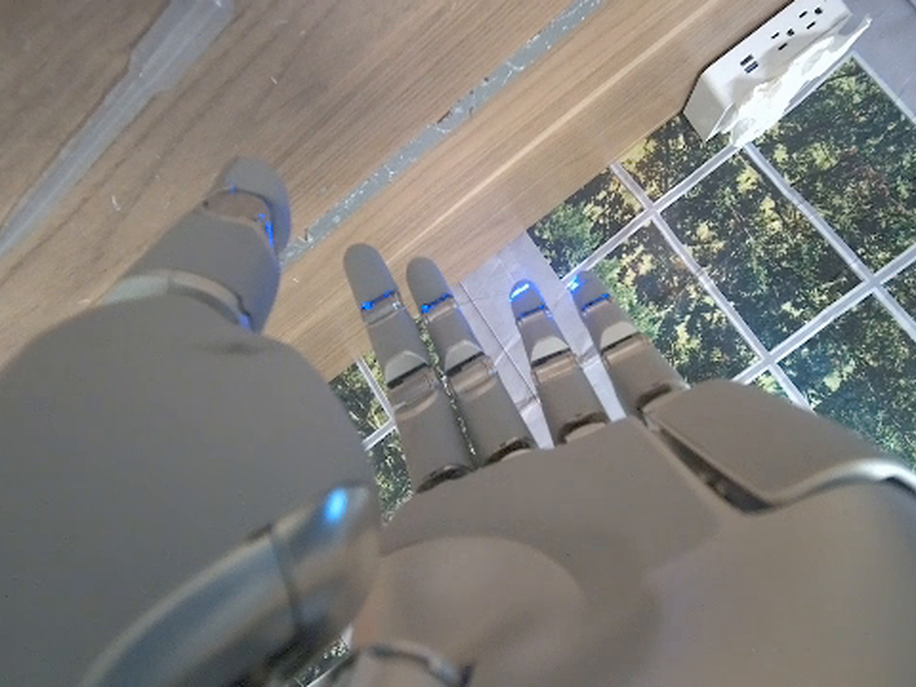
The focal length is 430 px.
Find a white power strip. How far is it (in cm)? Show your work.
Location: (752, 65)
Endpoints: (746, 38), (778, 76)
Apparent size = √((778 - 746)² + (76 - 38)²) = 50 px
Actual size ≈ 4.6 cm
Distance from the camera = focal length · actual size / apparent size = 430 · 4.6 / 50 = 39.6 cm
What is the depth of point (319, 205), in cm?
25.3
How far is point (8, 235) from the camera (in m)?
0.162
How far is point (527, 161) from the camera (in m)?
0.367
